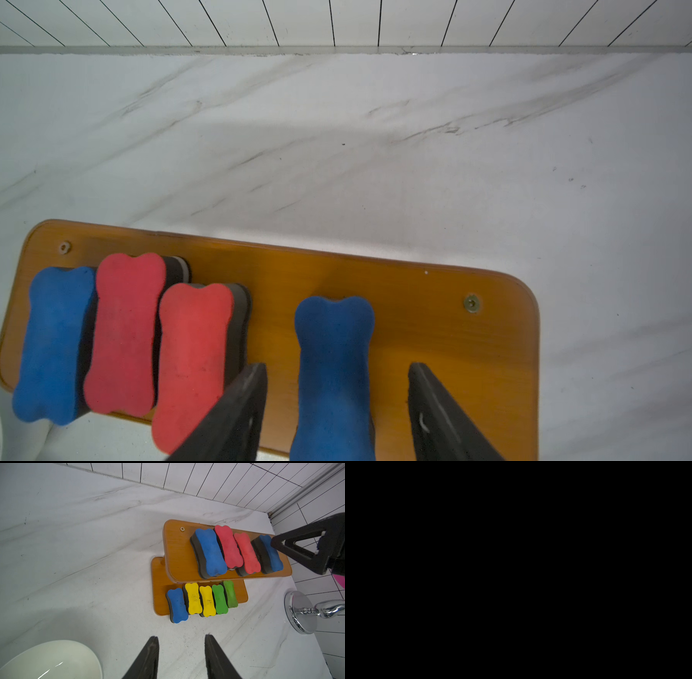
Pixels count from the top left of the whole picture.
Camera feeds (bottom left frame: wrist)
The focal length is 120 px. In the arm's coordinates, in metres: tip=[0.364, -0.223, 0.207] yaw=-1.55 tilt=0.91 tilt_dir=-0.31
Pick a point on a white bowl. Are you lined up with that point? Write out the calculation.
White bowl: pixel (52, 659)
Where the gripper would land if lowered vertically: (144, 628)
Gap right in the image ~ -0.142 m
Gap up in the image ~ -0.041 m
Image right, in the arm's axes = (cos(yaw), sin(yaw)) = (cos(-1.55), sin(-1.55)) = (0.021, -1.000)
Image up, in the arm's axes = (-sin(yaw), cos(yaw)) = (1.000, 0.021)
Move = gap right * image right + gap up * image up = -0.142 * (0.021, -1.000) + (-0.041) * (1.000, 0.021) = (-0.044, 0.141) m
New position = tip + move = (0.364, -0.223) + (-0.044, 0.141) = (0.320, -0.082) m
Distance to move = sqrt((-0.044)**2 + 0.141**2) = 0.148 m
Lined up (within 0.02 m)? 0.148 >= 0.02, so no
